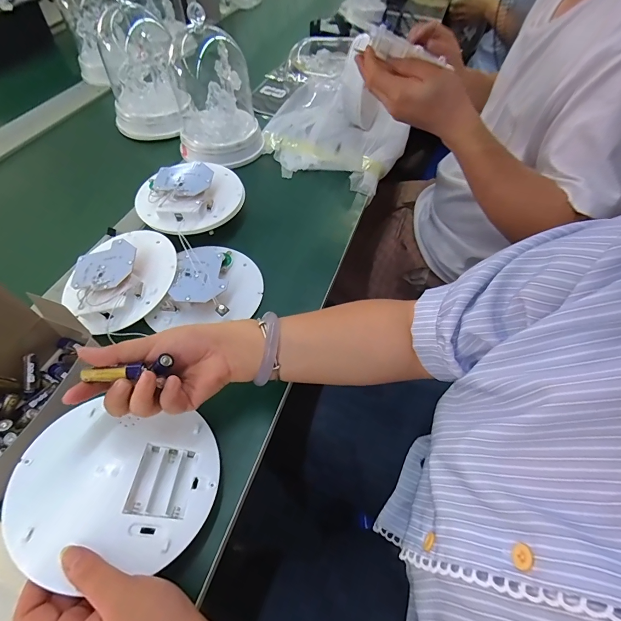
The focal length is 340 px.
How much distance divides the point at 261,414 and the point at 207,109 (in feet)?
1.790

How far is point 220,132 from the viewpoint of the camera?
1.901ft

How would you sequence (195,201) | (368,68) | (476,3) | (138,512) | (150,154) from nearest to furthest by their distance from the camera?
(138,512) → (368,68) → (195,201) → (150,154) → (476,3)

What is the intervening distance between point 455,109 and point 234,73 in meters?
0.351

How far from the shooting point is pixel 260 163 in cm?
60.4

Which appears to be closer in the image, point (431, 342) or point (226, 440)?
point (431, 342)

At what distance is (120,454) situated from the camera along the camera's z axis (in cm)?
29.6

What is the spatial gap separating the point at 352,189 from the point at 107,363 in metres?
0.454

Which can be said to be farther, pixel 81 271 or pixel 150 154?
pixel 150 154

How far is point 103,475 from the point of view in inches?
11.07

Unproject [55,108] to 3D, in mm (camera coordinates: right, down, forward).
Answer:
(-543, -431, 711)

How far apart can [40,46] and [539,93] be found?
1.066 metres

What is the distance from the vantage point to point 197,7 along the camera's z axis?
1.492 ft

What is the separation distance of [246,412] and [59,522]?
169mm

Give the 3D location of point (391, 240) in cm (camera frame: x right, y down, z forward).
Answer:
(18.0, -15.6, 74.5)

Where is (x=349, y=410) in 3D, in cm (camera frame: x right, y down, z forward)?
(5.8, 14.6, 49.7)

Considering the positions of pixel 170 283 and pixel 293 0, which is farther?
pixel 293 0

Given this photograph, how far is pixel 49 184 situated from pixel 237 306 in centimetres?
47.4

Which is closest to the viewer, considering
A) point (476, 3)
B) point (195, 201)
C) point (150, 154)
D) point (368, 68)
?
point (368, 68)

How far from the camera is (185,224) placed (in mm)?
461

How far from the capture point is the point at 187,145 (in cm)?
57.3

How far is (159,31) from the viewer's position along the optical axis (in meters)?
0.554

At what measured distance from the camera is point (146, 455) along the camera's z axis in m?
0.311
